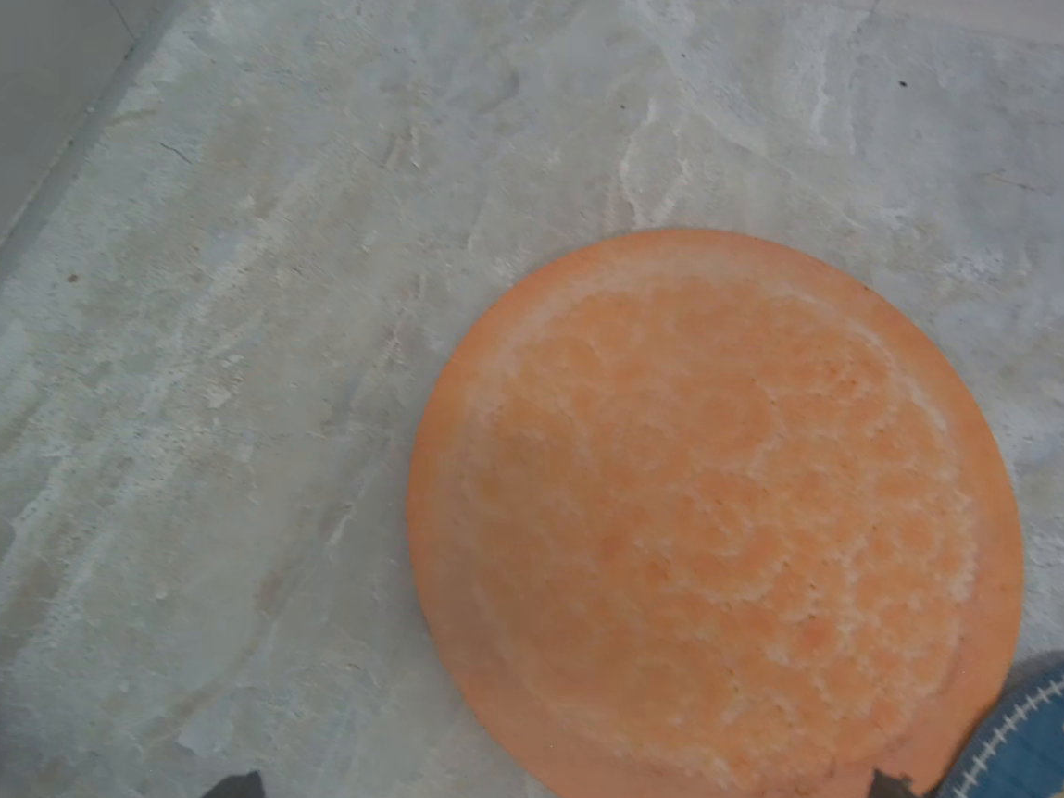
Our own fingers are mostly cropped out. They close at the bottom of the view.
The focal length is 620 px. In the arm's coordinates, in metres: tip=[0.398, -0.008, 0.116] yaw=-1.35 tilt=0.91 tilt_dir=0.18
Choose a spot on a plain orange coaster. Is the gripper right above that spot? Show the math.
Plain orange coaster: pixel (708, 533)
Going straight down, the gripper lands at: (557, 762)
Offset right in the picture ≈ 0.050 m
Offset up in the picture ≈ 0.063 m
Picture right, in the arm's axes = (cos(yaw), sin(yaw)) = (cos(-1.35), sin(-1.35)) = (0.219, -0.976)
Picture up, in the arm's axes = (-sin(yaw), cos(yaw)) = (0.976, 0.219)
Move = offset right × picture right + offset up × picture up = 0.050 × (0.219, -0.976) + 0.063 × (0.976, 0.219) = (0.072, -0.035) m
New position = tip + move = (0.398, -0.008) + (0.072, -0.035) = (0.470, -0.043) m
Length of the move = √(0.072² + (-0.035)²) = 0.080 m
Lined up (within 0.02 m)? 0.080 ≥ 0.02, so no
